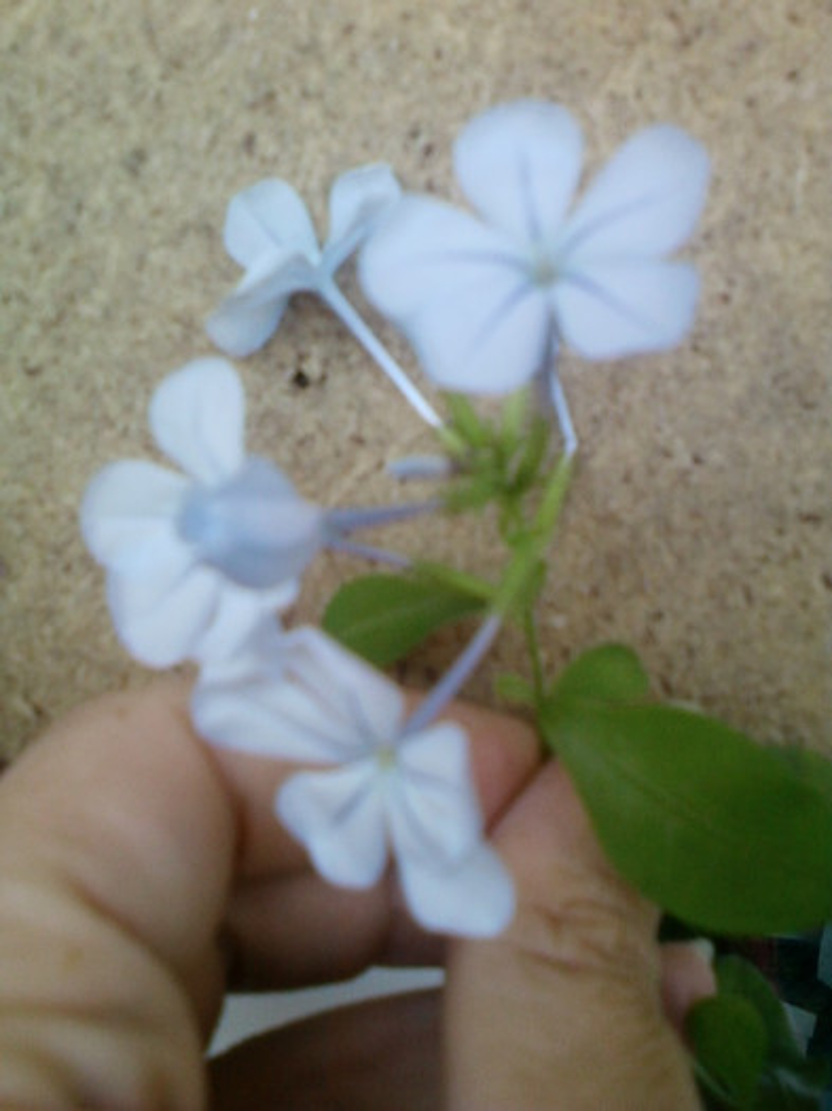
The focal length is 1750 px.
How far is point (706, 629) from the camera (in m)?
0.194
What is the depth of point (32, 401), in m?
0.207
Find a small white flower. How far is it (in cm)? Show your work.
Position in the image: (543, 250)
Opposite edges: (382, 310), (703, 191)
Apparent size = √((703 − 382)² + (310 − 191)²) = 342 px
Physical size ≈ 2.7 cm
Distance from the camera = focal length × physical size ÷ apparent size = 1750 × 2.7 ÷ 342 = 13.8 cm
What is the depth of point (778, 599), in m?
0.193
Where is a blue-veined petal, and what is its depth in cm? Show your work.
Position in the image: (295, 701)
Opposite edges: (195, 695), (403, 709)
Apparent size = √((403 − 195)² + (709 − 695)²) = 208 px
Physical size ≈ 1.6 cm
Distance from the camera = focal length × physical size ÷ apparent size = 1750 × 1.6 ÷ 208 = 13.5 cm
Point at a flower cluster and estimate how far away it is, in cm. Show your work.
Position in the image: (265, 527)
Opposite edges: (278, 813), (538, 102)
Apparent size = √((538 − 278)² + (813 − 102)²) = 757 px
Physical size ≈ 5.9 cm
Distance from the camera = focal length × physical size ÷ apparent size = 1750 × 5.9 ÷ 757 = 13.6 cm
